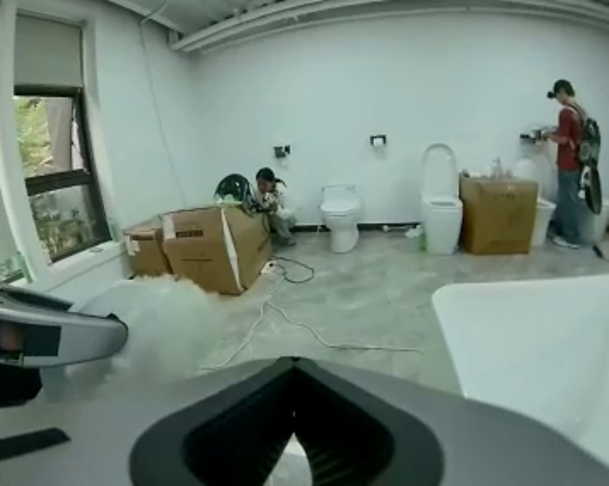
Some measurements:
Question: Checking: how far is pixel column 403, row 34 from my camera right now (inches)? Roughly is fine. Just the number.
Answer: 85

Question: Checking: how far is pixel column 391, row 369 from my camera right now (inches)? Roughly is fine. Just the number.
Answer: 42

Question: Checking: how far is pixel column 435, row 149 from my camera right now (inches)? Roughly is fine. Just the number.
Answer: 89

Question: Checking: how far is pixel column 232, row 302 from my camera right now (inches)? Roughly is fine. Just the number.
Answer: 69

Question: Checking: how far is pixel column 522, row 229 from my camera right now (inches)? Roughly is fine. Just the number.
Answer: 72

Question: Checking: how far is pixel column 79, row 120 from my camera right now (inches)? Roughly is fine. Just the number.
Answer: 67

